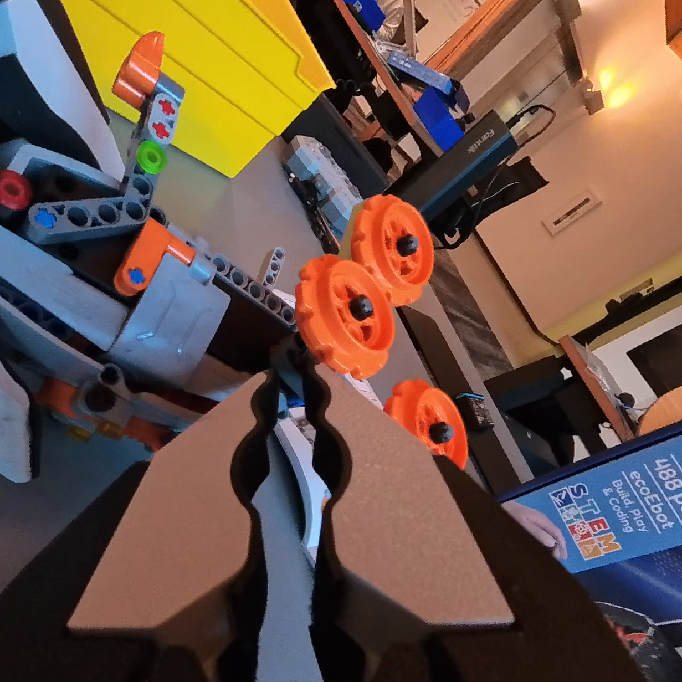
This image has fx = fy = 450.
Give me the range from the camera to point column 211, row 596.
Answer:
I'd say 0.061m.
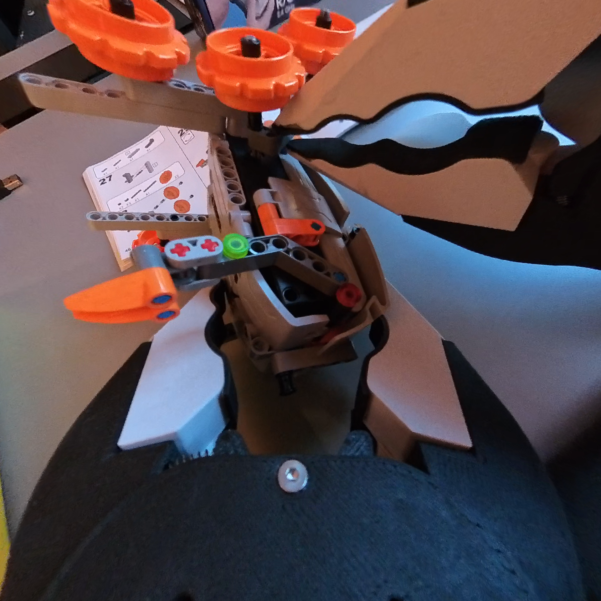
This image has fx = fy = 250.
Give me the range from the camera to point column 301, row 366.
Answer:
I'd say 0.098m.
